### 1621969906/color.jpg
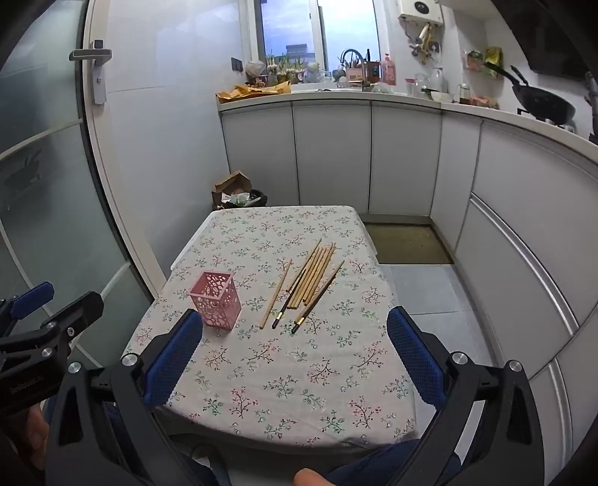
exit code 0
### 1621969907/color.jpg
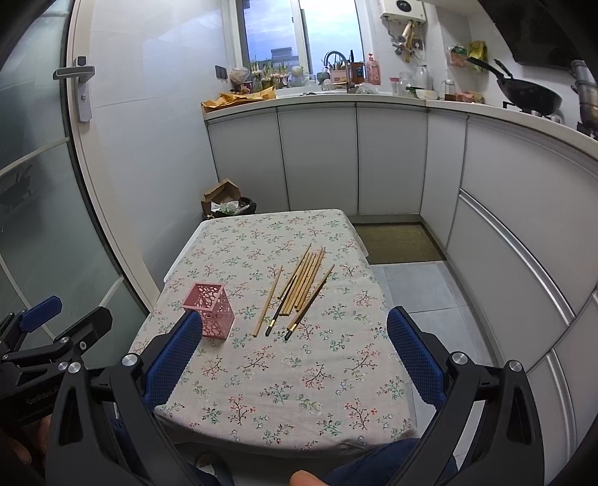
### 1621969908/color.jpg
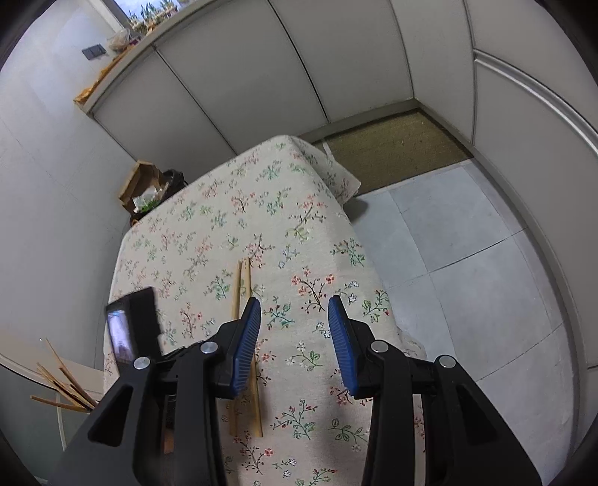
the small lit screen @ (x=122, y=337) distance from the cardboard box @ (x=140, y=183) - 82.4 cm
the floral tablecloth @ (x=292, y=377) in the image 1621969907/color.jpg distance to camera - 37.3 cm
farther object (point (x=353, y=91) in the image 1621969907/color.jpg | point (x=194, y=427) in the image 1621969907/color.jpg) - point (x=353, y=91) in the image 1621969907/color.jpg
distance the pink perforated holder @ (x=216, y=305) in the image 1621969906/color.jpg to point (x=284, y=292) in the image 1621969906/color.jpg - 18.0 cm
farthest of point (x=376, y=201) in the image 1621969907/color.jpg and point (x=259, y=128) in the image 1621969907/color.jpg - point (x=376, y=201) in the image 1621969907/color.jpg
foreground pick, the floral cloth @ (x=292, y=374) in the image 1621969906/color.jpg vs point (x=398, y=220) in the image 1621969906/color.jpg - the floral cloth @ (x=292, y=374) in the image 1621969906/color.jpg
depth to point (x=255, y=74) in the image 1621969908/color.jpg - 63.3 cm
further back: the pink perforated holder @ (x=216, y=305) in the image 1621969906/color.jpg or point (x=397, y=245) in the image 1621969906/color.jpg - point (x=397, y=245) in the image 1621969906/color.jpg
